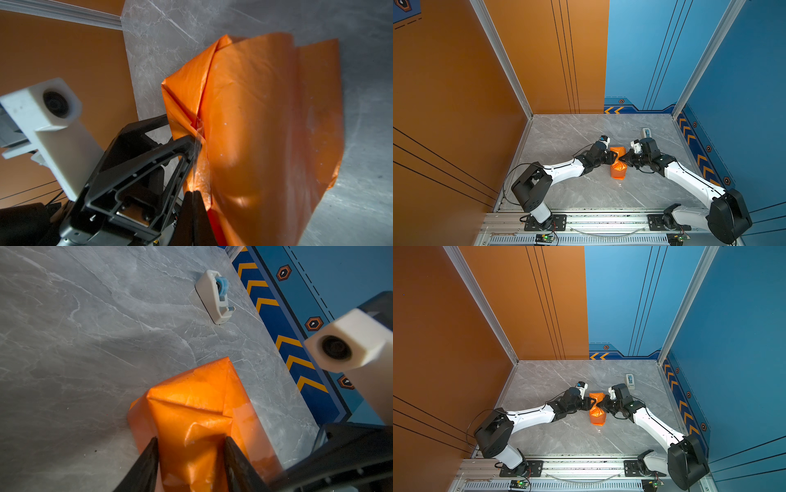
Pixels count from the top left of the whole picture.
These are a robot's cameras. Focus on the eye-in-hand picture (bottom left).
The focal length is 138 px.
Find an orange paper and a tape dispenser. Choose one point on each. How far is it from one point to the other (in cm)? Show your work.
Orange paper: pixel (191, 399), depth ~ 9.0 cm
Tape dispenser: pixel (214, 296), depth ~ 33.1 cm
Gap across the image ~ 18.5 cm
Depth gap = 33.1 - 9.0 = 24.1 cm
Total distance = sqrt(gap across the image**2 + depth gap**2) = sqrt(18.5**2 + 24.1**2) = 30.4 cm
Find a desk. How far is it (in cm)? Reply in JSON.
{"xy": [85, 331], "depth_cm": 19.3}
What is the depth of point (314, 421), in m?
0.452
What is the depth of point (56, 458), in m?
0.140
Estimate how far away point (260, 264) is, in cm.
53.6
